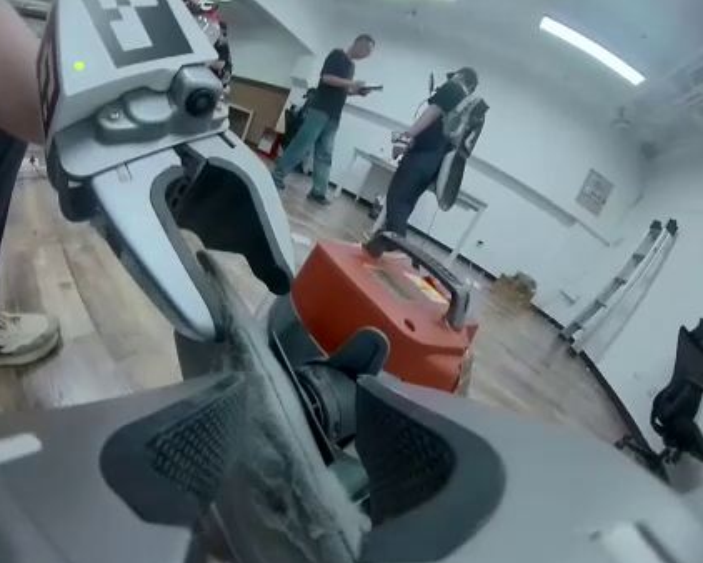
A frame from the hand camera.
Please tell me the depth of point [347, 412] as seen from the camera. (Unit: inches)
Maybe 6.6 in.
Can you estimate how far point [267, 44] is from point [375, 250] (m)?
Approximately 5.693 m.
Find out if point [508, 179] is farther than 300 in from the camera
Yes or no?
No.
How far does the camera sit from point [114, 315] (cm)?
It's roughly 45.4 cm from the lens.
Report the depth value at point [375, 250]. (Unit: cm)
About 32.5 cm.
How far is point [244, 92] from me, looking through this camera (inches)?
I'd say 156.1 in.
